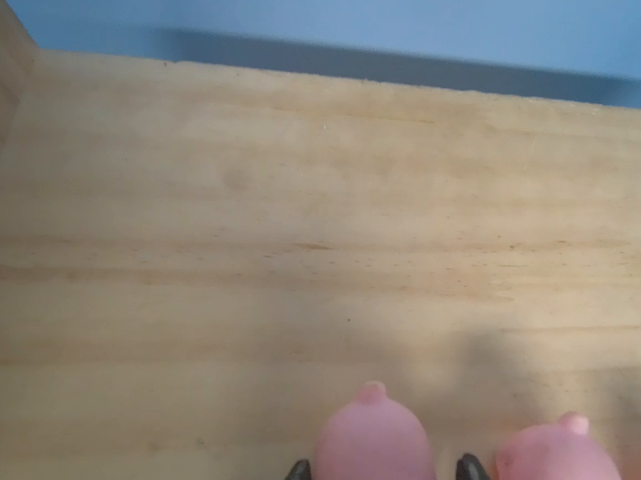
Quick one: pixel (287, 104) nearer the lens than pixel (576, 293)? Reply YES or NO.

NO

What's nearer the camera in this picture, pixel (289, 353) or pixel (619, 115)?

Pixel (289, 353), by the look of it.

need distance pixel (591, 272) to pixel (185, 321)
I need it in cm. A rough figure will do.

Best guess: 14cm.

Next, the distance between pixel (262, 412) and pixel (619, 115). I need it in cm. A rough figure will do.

Roughly 20cm.

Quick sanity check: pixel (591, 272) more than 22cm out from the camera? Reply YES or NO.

NO

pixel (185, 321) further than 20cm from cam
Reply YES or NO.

NO

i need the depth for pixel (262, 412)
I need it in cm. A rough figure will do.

Roughly 11cm.

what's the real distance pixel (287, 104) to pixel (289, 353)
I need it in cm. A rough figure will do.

I get 9cm.

